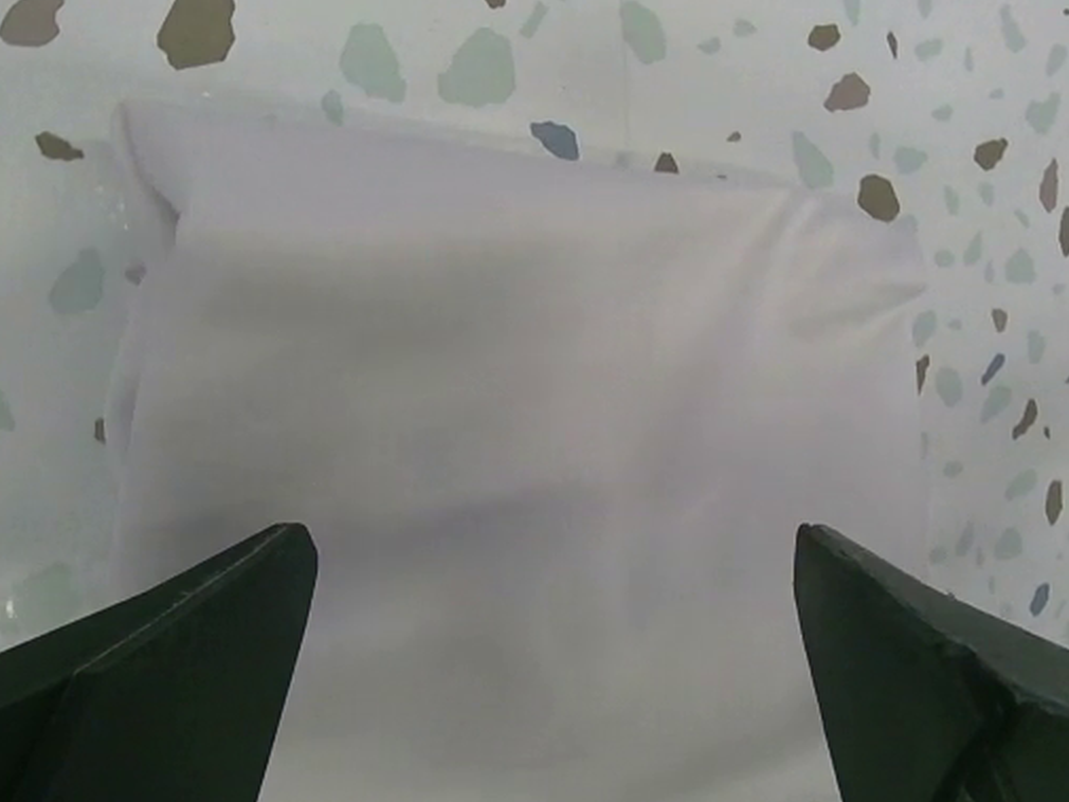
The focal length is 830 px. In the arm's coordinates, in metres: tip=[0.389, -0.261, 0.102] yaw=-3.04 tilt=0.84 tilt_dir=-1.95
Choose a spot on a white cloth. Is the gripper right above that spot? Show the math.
White cloth: pixel (551, 396)
Spot straight below the gripper: (422, 463)
Offset right in the picture: about 0.039 m
Offset up in the picture: about 0.016 m
Picture right, in the arm's axes = (cos(yaw), sin(yaw)) = (cos(-3.04), sin(-3.04)) = (-0.995, -0.101)
Picture up, in the arm's axes = (-sin(yaw), cos(yaw)) = (0.101, -0.995)
Move = offset right * picture right + offset up * picture up = 0.039 * (-0.995, -0.101) + 0.016 * (0.101, -0.995) = (-0.037, -0.020) m
Goal = tip + move = (0.389, -0.261) + (-0.037, -0.020) = (0.352, -0.281) m
Distance to move = sqrt((-0.037)^2 + (-0.020)^2) = 0.042 m
Lined up (within 0.02 m)? 0.042 >= 0.02, so no
